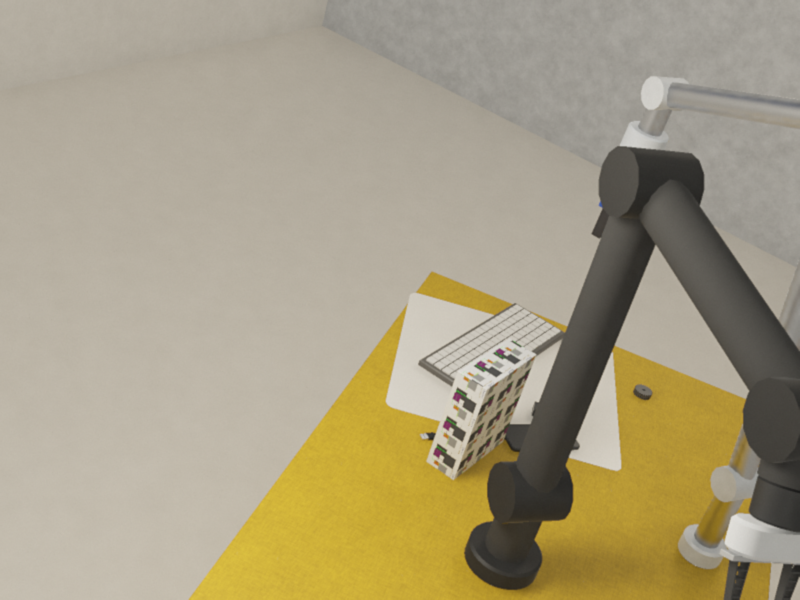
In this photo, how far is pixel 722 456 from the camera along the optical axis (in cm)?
213.5

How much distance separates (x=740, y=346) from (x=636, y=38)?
165.32 inches

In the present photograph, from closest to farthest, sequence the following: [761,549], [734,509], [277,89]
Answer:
[761,549] < [734,509] < [277,89]

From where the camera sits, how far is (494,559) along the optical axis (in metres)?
1.694

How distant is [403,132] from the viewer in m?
5.244

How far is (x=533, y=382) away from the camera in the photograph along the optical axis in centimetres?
218.3

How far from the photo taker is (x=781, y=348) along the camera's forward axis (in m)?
1.217

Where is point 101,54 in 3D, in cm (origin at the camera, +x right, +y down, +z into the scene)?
(-130.6, -107.4, 493.3)

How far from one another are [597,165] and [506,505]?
4.065m

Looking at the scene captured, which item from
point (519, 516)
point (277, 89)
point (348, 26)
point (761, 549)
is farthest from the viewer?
point (348, 26)

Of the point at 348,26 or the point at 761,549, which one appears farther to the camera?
the point at 348,26

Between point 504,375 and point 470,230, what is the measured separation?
2795mm

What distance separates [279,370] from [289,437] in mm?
313

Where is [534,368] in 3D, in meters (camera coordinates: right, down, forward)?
(0.265, 0.135, 2.225)

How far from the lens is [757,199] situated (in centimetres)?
509.5

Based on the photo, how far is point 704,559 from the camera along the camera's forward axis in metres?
1.836

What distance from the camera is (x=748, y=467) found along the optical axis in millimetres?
1759

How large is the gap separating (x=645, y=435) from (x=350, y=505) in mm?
655

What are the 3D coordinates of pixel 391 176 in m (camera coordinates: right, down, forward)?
(-0.036, -0.528, 4.820)

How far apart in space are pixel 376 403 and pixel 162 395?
1394 mm

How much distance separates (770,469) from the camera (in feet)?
3.906

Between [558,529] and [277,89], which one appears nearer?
[558,529]

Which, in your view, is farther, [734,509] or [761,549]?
[734,509]
